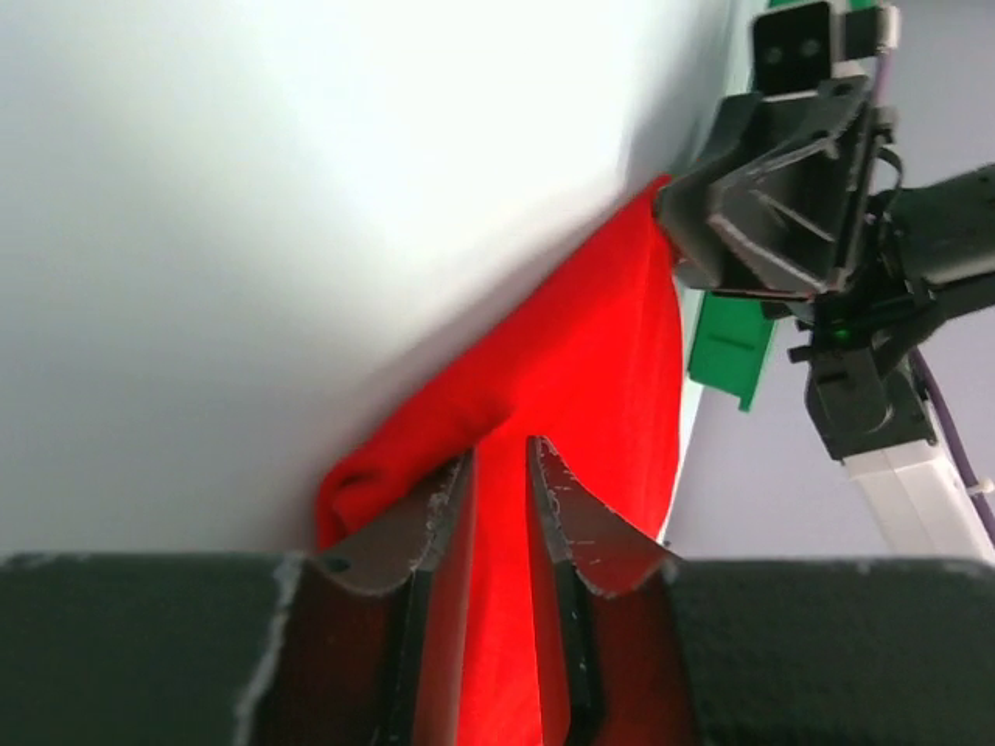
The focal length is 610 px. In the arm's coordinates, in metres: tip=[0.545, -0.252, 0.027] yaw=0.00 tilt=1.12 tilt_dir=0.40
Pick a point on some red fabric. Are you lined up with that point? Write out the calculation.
Red fabric: at (579, 369)
Where the gripper would land if lowered vertically: (489, 448)
Gap right in the picture ≈ 0.053 m
Gap up in the picture ≈ -0.003 m
Picture right, in the arm's axes = (cos(yaw), sin(yaw)) = (cos(0.00), sin(0.00)) = (1.000, 0.000)
Picture up, in the arm's axes = (-sin(yaw), cos(yaw)) = (0.000, 1.000)
Move = gap right × picture right + gap up × picture up = 0.053 × (1.000, 0.000) + (-0.003) × (0.000, 1.000) = (0.053, -0.003) m
New position = tip + move = (0.545, -0.252) + (0.053, -0.003) = (0.598, -0.255) m
Distance to move = √(0.053² + (-0.003)²) = 0.053 m
Lined up (within 0.02 m)? 0.053 ≥ 0.02, so no
